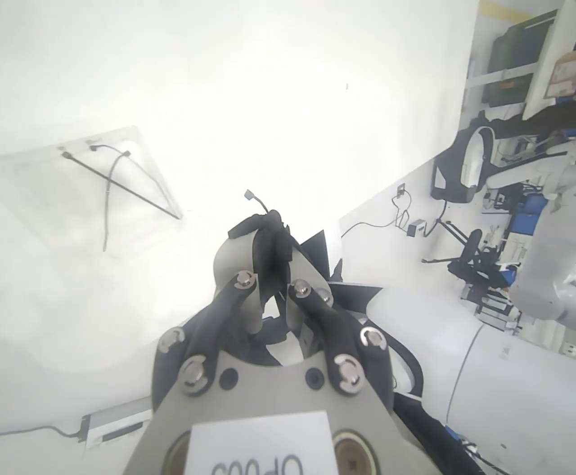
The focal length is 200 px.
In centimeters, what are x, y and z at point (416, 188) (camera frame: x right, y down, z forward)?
(144.2, -49.6, 207.8)

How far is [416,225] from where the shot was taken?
2267 millimetres

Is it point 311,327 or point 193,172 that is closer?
point 311,327

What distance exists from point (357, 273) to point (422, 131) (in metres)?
1.607

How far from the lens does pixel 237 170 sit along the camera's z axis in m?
0.253

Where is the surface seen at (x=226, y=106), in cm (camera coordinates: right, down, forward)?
(-5.7, -14.7, 22.7)

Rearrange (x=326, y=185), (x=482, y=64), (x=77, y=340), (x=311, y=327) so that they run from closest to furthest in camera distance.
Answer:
1. (x=311, y=327)
2. (x=77, y=340)
3. (x=326, y=185)
4. (x=482, y=64)

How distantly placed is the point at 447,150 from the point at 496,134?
83.8 cm

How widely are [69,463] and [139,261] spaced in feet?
4.444

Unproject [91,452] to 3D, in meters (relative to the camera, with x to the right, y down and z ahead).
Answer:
(-0.828, 0.965, 0.892)

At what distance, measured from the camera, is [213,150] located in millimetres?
231

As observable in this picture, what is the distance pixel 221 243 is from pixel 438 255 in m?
3.792

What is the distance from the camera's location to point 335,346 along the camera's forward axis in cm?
6.6

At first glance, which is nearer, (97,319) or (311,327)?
(311,327)

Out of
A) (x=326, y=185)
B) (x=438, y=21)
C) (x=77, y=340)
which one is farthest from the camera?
(x=438, y=21)

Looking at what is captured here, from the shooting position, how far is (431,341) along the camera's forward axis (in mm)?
409

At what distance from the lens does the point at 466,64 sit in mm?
528

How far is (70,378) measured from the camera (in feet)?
2.566

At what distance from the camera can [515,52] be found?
1.983 m

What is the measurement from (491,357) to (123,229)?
1.974ft

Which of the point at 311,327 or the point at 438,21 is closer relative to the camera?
the point at 311,327

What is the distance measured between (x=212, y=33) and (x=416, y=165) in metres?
0.531

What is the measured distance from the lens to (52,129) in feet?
0.521
